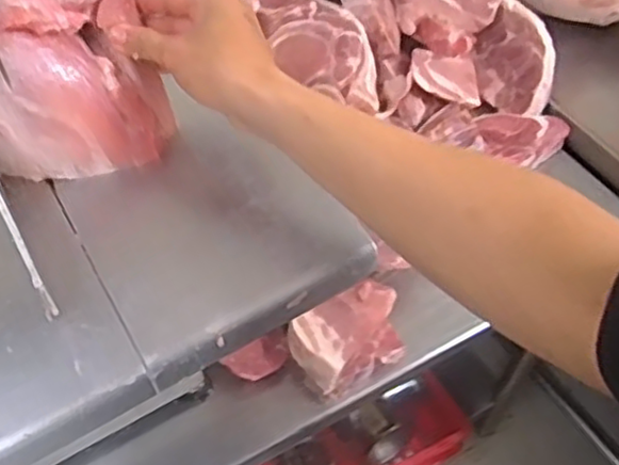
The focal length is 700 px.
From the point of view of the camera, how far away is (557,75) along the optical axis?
1.10m

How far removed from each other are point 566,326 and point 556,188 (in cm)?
7.7

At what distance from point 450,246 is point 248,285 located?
0.518 ft

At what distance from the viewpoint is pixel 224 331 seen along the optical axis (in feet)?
1.61

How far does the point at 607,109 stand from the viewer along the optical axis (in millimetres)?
1082

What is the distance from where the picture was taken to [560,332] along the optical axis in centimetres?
39.9

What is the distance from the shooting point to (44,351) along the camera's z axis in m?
0.47

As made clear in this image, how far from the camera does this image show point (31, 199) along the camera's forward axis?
0.54 m

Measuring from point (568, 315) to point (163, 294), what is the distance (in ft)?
0.87

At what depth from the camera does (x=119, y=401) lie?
46.8cm

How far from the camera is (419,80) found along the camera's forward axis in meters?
1.02

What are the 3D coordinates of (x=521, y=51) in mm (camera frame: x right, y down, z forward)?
(318, -276, 1095)

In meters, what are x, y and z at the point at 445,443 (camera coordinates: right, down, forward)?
(0.260, 0.410, 1.409)

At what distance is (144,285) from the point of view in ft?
1.64

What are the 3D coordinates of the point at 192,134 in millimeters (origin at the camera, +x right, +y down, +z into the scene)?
(-103, -84, 593)

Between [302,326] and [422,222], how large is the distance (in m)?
0.42

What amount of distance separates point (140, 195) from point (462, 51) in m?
0.67

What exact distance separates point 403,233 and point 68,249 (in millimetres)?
255
